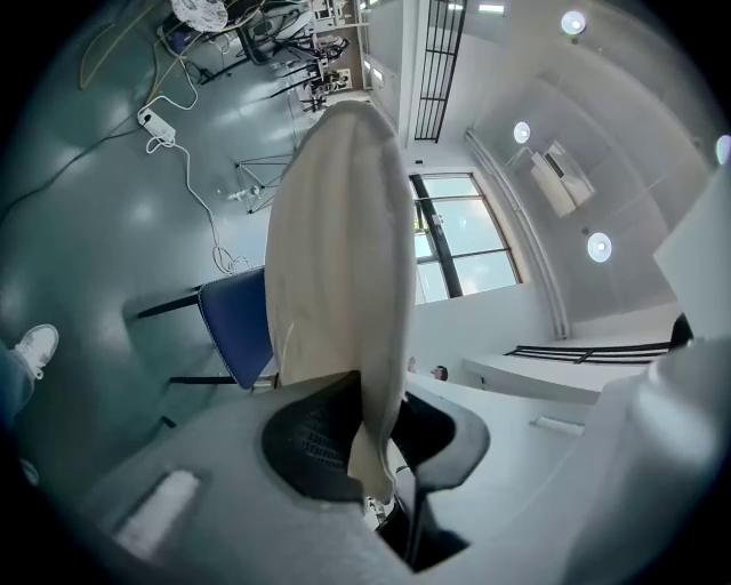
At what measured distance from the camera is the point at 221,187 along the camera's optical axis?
2.797 ft

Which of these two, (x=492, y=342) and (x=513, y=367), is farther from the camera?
(x=492, y=342)

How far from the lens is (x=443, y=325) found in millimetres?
3020

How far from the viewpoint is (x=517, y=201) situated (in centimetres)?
302.4

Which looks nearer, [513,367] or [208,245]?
[208,245]

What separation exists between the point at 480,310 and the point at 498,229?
233.1 cm

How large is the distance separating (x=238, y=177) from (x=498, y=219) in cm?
515.8

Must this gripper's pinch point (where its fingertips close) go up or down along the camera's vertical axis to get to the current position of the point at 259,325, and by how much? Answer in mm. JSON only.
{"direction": "down", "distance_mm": 87}

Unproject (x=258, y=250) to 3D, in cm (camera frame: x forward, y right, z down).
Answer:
(126.7, -89.2, -31.7)

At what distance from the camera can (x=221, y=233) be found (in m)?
0.86

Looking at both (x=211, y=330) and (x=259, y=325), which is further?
(x=259, y=325)

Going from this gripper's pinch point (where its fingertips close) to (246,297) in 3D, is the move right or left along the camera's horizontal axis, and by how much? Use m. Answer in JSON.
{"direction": "left", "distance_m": 0.445}

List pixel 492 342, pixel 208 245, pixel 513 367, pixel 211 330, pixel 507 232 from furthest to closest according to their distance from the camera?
pixel 507 232, pixel 492 342, pixel 513 367, pixel 208 245, pixel 211 330

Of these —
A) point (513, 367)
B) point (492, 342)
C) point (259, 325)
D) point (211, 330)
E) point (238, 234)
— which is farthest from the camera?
point (492, 342)

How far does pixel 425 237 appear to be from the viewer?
3.73 m

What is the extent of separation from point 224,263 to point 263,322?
0.60 m

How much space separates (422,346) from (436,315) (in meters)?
0.63

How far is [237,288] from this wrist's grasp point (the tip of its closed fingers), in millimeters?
604

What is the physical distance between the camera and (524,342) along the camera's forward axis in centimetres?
280.3

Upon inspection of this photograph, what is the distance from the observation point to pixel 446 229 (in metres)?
3.73

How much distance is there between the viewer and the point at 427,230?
3.72m

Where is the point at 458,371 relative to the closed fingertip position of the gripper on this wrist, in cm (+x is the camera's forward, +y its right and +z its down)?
(272.8, 170.2, 149.9)

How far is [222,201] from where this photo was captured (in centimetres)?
86.9

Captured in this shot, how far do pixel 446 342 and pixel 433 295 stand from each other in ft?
3.31

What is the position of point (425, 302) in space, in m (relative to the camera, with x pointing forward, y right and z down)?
(3.459, 1.202, 0.268)

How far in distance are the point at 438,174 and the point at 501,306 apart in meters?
3.68

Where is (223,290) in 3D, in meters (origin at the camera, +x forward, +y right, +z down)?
(0.444, -0.445, 0.005)
